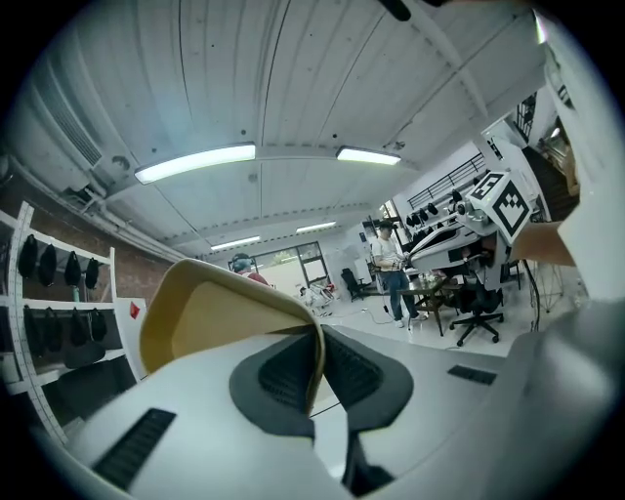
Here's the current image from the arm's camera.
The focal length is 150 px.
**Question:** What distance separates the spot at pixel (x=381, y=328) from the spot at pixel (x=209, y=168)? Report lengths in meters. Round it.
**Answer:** ~3.85 m

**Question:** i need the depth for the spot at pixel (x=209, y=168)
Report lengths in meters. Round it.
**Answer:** ~1.64 m

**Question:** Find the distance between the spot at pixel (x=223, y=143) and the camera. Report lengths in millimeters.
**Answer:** ~1374 mm

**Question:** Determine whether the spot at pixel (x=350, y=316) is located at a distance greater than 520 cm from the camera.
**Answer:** nope

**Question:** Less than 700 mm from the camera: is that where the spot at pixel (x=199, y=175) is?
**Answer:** nope

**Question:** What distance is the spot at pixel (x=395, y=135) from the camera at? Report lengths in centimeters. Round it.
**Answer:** ~194 cm

